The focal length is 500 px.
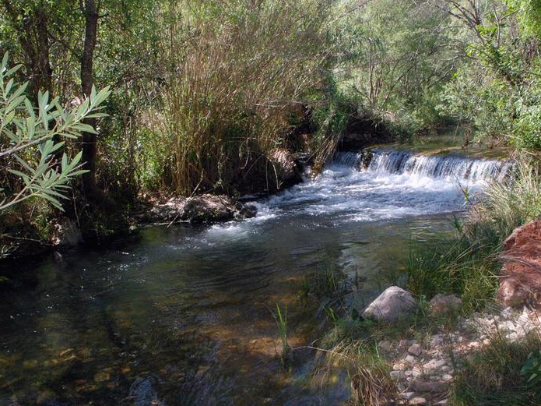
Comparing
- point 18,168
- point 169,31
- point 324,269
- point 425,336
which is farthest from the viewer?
point 169,31

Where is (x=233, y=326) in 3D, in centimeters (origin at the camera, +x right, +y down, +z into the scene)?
(-34, 113, 456)

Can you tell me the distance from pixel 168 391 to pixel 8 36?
4.80 meters

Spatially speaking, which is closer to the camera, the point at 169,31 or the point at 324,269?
the point at 324,269

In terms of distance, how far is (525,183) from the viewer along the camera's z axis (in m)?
5.63

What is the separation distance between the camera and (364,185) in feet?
38.7

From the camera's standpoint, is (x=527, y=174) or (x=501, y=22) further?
(x=501, y=22)

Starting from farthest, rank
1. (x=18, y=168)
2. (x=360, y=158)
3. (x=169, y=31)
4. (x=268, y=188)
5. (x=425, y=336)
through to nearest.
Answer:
(x=360, y=158), (x=268, y=188), (x=169, y=31), (x=18, y=168), (x=425, y=336)

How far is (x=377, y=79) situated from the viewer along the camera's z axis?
17308 mm

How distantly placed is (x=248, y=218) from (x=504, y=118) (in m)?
5.19

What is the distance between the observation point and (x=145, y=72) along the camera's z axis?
804 cm

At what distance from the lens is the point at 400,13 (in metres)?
17.2

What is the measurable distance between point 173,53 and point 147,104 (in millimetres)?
965

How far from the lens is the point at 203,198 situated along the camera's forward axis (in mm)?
9108

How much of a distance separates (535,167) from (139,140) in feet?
21.0

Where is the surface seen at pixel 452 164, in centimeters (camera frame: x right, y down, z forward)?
(420, -90, 1136)

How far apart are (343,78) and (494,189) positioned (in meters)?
10.0

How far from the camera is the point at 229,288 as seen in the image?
5546 mm

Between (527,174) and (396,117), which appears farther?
(396,117)

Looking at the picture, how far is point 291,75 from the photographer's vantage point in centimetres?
1023

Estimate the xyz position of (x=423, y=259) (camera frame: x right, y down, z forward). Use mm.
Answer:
(1488, 554, 4805)

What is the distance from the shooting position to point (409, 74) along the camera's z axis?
17.3 metres

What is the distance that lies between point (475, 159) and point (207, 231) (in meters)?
6.58
